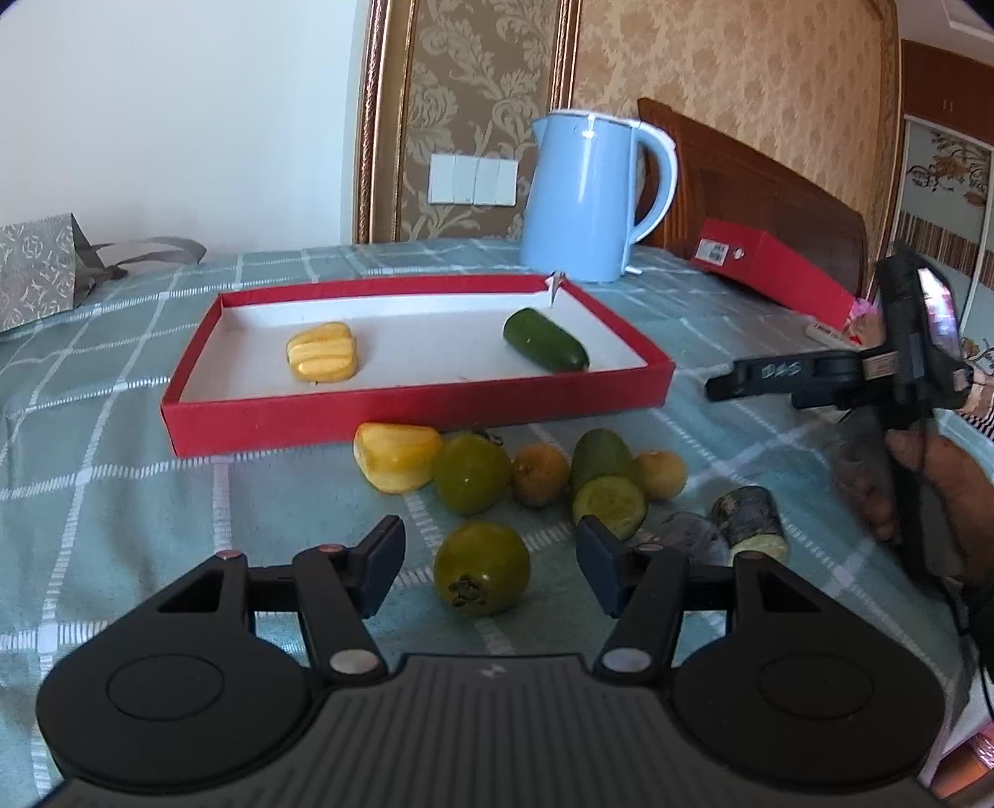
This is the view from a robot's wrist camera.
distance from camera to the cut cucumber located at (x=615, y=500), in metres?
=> Looks like 0.188m.
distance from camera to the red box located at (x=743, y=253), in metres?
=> Looks like 0.648m.
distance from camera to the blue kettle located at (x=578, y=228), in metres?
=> Looks like 0.564m.
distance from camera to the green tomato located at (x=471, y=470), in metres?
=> Looks like 0.197m.
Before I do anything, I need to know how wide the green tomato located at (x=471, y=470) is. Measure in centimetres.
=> My estimate is 3.5cm.
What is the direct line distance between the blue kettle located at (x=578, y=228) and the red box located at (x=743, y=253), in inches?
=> Close to 12.3in.
